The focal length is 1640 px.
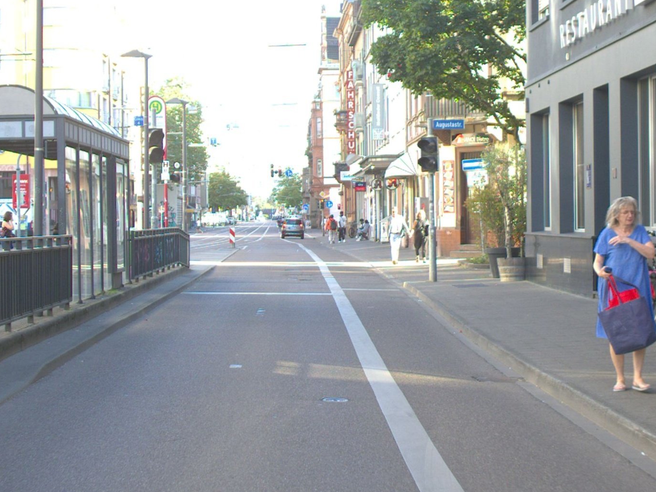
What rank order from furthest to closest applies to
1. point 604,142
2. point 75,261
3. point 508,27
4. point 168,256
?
point 508,27, point 168,256, point 604,142, point 75,261

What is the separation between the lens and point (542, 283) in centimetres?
3038

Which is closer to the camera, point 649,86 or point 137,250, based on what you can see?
point 649,86

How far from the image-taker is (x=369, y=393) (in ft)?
47.0

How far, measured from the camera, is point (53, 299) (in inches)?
724

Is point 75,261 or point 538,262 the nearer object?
point 75,261

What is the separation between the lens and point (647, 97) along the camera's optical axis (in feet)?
79.9

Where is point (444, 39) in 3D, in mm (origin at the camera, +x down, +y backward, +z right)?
(-5919, -47318, 3347)

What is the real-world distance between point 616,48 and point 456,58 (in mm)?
17103

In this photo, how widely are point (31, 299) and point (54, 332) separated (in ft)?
2.22

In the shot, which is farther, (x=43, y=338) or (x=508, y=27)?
(x=508, y=27)

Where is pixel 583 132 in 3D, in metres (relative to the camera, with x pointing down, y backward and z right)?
(-2.02, -29.59, 4.58)

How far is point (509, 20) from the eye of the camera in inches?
1718

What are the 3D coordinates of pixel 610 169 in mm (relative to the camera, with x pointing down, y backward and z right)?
(-1218, -26413, 4514)

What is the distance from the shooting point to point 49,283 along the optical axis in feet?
59.7

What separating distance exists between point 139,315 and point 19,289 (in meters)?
6.87

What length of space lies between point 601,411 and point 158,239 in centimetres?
1803

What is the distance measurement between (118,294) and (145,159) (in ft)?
15.3

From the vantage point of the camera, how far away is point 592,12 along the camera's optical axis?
27.4 meters

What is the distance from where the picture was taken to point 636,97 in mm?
24428

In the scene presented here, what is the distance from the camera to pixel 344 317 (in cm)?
2388

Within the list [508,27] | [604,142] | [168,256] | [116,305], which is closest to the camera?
[116,305]

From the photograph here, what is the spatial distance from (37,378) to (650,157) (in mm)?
12369
